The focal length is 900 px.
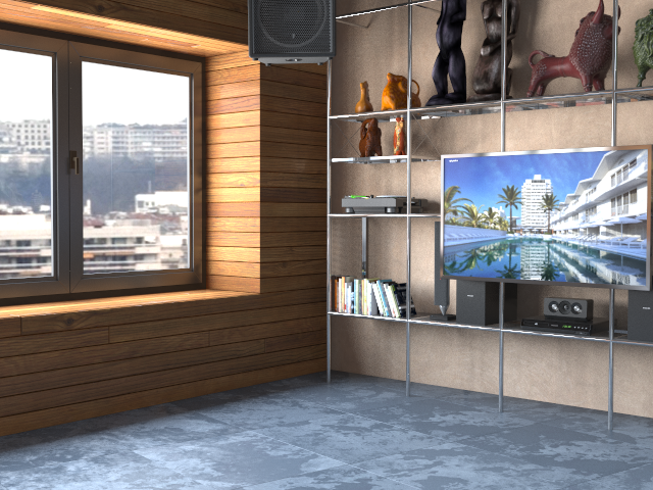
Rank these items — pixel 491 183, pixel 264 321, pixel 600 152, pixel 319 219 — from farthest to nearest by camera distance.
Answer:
pixel 319 219 > pixel 264 321 > pixel 491 183 > pixel 600 152

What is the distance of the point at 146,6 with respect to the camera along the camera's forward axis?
457cm

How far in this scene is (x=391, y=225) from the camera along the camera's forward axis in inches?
215

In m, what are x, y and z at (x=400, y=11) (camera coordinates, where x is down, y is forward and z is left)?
(-1.38, 5.39, -0.44)

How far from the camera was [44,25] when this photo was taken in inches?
178

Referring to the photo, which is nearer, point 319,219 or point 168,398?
point 168,398

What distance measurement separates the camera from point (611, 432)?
4.20 metres

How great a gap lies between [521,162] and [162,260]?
2171 mm

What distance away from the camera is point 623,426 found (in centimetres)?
433

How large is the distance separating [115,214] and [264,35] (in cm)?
131

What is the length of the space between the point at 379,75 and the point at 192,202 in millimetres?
1370

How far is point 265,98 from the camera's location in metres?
5.27

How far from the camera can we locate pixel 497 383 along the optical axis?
16.6 feet

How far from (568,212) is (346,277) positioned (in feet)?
4.92

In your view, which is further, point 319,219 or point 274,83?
point 319,219

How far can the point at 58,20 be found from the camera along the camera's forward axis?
4435 millimetres

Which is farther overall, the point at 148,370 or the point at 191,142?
the point at 191,142

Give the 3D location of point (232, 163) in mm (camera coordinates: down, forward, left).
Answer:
(-485, 5390, 565)

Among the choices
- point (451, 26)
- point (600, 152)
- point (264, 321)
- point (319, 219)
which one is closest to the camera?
point (600, 152)

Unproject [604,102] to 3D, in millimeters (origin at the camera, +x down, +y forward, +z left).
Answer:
(-714, 4604, -1392)

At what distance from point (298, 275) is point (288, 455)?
193cm

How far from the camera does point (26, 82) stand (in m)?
4.57

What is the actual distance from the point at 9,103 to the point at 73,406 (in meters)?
1.56
